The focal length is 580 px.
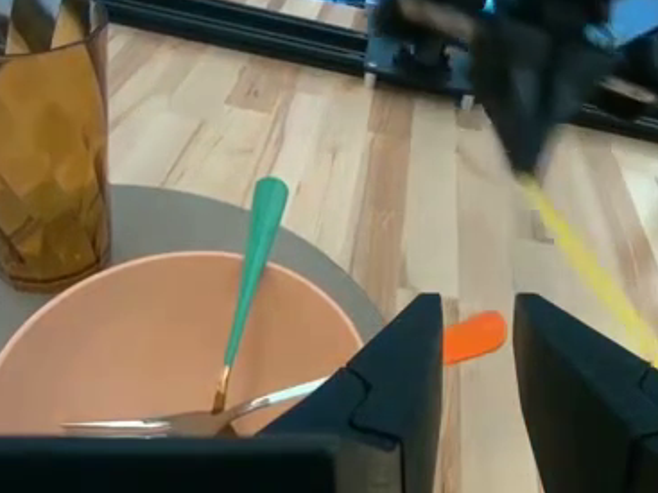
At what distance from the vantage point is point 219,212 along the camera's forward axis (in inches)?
17.33

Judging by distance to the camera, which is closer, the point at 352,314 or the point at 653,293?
the point at 352,314

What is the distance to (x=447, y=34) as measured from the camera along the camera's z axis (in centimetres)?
31.6

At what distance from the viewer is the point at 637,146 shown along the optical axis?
0.60 metres

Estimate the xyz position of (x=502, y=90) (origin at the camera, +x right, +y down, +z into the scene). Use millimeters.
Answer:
(94, -85, 302)

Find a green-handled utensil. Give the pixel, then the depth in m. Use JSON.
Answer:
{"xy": [250, 278], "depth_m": 0.300}

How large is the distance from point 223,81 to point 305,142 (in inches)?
4.66

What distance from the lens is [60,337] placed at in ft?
0.91

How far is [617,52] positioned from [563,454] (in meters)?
0.30

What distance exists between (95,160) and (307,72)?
32.8 centimetres

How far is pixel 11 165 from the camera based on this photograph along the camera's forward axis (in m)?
0.30

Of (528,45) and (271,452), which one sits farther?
(528,45)

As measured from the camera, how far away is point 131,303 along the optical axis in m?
0.30

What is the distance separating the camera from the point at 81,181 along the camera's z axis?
32.9cm

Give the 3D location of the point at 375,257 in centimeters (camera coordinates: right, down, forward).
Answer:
(3.5, 0.8, 42.6)

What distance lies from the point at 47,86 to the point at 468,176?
13.57 inches

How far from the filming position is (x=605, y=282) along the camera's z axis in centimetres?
43.3

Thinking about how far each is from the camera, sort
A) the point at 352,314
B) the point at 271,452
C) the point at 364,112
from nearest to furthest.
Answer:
1. the point at 271,452
2. the point at 352,314
3. the point at 364,112
